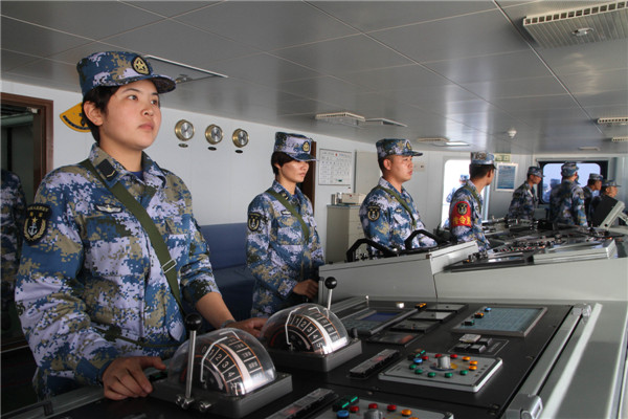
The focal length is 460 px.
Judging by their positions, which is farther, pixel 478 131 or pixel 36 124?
pixel 478 131

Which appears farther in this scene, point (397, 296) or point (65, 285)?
point (397, 296)

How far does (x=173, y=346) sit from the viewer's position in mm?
1287

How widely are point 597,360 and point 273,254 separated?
163cm

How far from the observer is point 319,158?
8234 mm

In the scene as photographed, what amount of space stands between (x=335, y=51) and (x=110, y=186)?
2.35m

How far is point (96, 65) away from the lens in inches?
47.8

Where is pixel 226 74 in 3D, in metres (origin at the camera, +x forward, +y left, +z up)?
(3.99, 0.76, 1.17)

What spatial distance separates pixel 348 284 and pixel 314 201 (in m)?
6.35

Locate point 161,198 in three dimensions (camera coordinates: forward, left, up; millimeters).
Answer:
(1332, 441, 32)

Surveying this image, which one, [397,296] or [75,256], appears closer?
[75,256]

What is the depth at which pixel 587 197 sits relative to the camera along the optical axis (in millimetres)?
9594

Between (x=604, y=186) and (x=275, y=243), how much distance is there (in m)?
9.34

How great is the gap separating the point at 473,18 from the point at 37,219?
2.38 m

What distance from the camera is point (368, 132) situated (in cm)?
772

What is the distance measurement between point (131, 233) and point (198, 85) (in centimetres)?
344

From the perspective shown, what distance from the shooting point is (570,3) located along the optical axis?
7.64 feet

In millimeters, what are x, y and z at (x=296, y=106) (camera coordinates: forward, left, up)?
(5434, 204, 1217)

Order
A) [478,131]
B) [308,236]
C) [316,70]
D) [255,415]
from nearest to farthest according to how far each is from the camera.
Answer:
[255,415]
[308,236]
[316,70]
[478,131]

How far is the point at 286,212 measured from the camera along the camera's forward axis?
247cm

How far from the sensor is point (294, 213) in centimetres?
250

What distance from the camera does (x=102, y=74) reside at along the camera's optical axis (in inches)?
47.3

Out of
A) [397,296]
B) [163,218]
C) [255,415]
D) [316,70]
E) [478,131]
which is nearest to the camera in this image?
[255,415]
